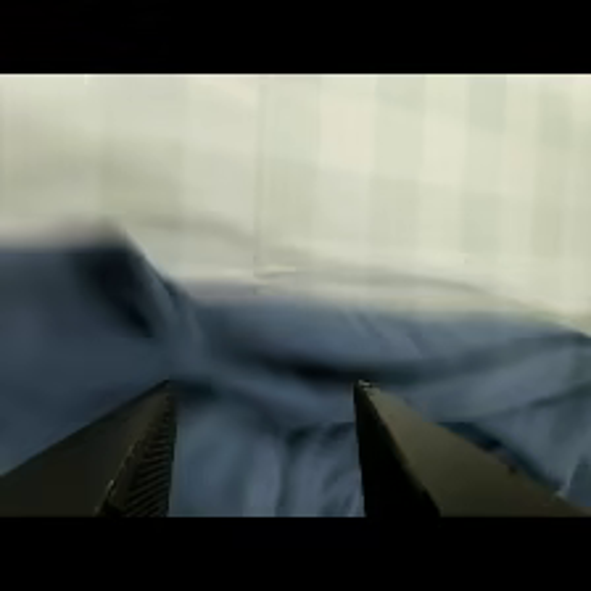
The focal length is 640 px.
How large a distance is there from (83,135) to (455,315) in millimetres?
248

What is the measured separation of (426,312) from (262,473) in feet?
0.465

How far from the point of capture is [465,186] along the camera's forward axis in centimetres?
40.1

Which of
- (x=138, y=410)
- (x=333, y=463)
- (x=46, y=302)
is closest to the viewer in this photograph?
(x=138, y=410)

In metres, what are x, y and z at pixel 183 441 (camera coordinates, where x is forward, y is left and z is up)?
(0.298, 0.043, -0.064)

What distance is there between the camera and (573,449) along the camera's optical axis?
1.567 ft

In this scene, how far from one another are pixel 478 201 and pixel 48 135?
0.269 meters

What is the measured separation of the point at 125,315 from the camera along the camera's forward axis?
28.1 cm

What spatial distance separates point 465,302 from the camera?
405 millimetres

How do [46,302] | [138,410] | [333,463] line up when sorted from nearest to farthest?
[138,410] < [46,302] < [333,463]

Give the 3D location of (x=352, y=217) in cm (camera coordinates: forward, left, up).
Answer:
(35.1, -4.2, 4.9)

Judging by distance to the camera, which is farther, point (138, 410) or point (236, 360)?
point (236, 360)

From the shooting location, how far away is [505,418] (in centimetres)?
43.2

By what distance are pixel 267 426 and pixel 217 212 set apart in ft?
0.365

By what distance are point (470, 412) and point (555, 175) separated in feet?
0.599

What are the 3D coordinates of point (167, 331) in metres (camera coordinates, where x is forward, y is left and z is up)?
(0.292, 0.050, -0.012)

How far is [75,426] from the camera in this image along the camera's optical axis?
10.66 inches

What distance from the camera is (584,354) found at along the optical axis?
48.1 cm

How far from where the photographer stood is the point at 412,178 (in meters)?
0.375

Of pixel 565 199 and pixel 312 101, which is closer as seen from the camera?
pixel 312 101

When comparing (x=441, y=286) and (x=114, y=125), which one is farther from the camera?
(x=441, y=286)

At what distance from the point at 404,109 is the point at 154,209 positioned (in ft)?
0.561

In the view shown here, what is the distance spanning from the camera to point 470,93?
0.402 meters
